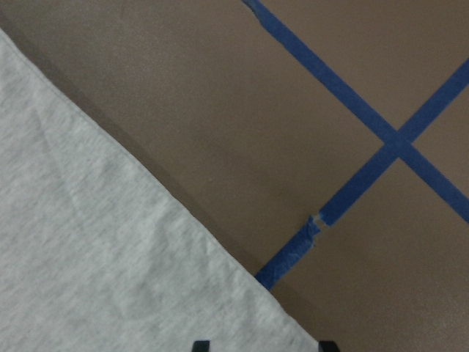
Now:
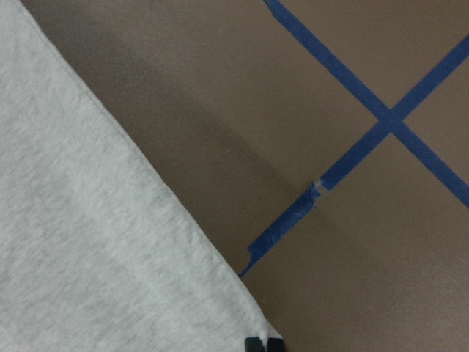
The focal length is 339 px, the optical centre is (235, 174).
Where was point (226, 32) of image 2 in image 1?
[208, 43]
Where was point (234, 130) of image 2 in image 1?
[218, 155]
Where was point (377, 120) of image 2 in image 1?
[382, 143]
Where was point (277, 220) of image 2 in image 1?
[269, 262]
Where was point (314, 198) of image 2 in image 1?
[313, 235]
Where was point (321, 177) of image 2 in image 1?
[320, 210]
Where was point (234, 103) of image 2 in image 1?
[218, 123]
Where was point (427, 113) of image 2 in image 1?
[439, 135]
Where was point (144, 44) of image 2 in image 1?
[113, 55]
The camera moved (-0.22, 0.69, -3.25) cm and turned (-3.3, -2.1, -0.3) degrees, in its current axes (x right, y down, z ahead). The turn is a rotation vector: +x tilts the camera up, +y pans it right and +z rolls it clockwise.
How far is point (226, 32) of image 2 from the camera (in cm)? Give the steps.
Match in image 1: (208, 43)
Lens distortion: small
Corrected for the turn = (208, 43) rotated by (3.3, 2.1, 0.3) degrees = (221, 20)
Parallax in y = 20 − 32 = -12 px
Pixels from centre = 20 − 174 = -154 px
Depth = (focal length × move down − pixels from centre × move ahead) ÷ parallax = (339 × 0.69 − (-154) × (-3.25)) ÷ (-12) = (233.91 − 500.5) ÷ (-12) = -266.59 ÷ (-12) = 22.2 cm
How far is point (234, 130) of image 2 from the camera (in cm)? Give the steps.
Match in image 1: (218, 155)
Lens distortion: small
Corrected for the turn = (218, 155) rotated by (3.3, 2.1, 0.3) degrees = (231, 135)
Parallax in y = 135 − 130 = 5 px, too small to triangulate
Depth ≈ 21.2 cm
